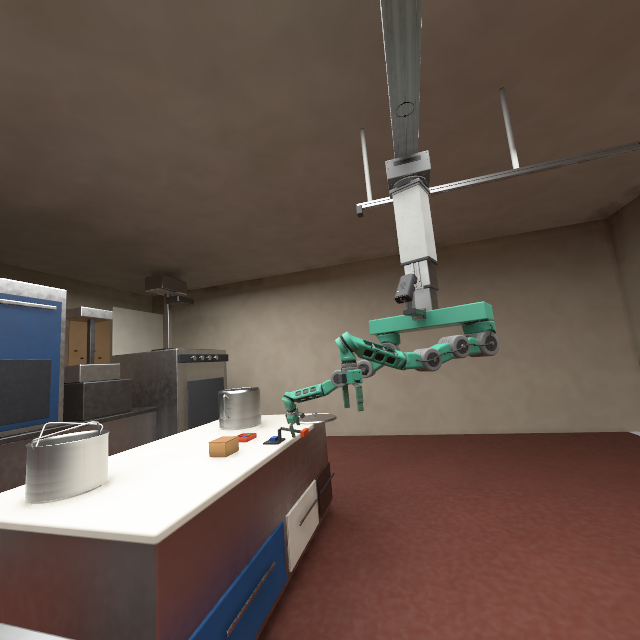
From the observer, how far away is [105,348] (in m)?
5.49

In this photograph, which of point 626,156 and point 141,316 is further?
point 141,316

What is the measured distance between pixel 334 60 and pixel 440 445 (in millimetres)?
4653

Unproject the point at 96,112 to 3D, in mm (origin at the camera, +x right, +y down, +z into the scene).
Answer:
(-1557, -1446, 2141)

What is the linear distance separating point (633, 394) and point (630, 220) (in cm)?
249.0

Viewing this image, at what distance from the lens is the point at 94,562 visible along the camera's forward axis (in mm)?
1077

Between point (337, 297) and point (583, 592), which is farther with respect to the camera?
point (337, 297)

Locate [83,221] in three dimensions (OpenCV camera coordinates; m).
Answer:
(-2.753, -1.147, 3.578)

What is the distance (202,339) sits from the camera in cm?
667.7

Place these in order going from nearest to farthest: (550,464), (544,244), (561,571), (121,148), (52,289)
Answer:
(561,571), (121,148), (52,289), (550,464), (544,244)

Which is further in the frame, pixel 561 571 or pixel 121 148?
pixel 121 148

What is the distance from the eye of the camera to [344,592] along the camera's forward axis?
5.953ft

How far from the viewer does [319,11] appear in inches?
64.53

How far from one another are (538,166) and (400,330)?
140.7cm

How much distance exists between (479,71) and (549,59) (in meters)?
0.44

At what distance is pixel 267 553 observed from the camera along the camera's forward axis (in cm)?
159.3

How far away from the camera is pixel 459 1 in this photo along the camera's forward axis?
64.84 inches

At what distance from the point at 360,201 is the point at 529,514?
3.42m

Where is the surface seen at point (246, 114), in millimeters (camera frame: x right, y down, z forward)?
(-541, -1513, 2264)

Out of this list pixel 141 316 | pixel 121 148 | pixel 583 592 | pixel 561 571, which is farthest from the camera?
pixel 141 316

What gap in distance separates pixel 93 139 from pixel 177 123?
2.290 feet

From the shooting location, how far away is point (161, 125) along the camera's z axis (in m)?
2.30

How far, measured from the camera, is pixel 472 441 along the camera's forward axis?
4.59m
